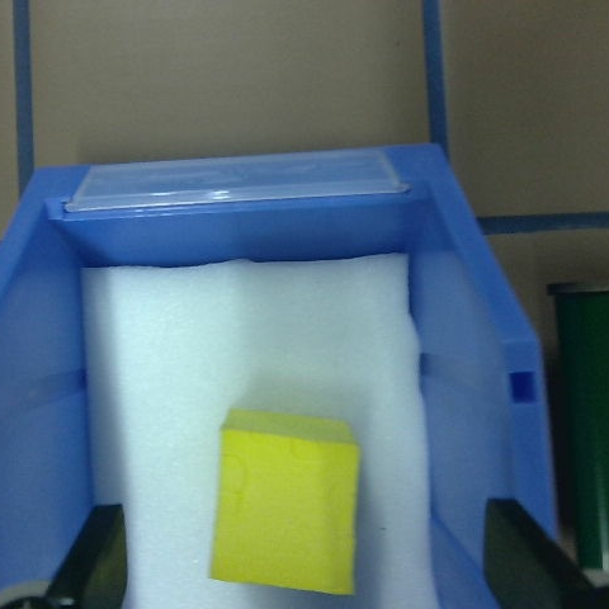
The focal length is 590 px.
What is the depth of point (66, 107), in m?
0.34
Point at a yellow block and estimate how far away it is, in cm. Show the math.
Location: (289, 466)
Edges: (219, 496), (356, 507)
Apparent size = √((356 - 219)² + (507 - 496)²) = 137 px
Actual size ≈ 5.6 cm
Depth = focal length × actual size / apparent size = 590 × 5.6 / 137 = 24.1 cm
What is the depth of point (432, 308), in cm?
27.0
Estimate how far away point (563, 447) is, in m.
0.29
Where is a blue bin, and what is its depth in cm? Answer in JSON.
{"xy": [13, 396], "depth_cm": 23.4}
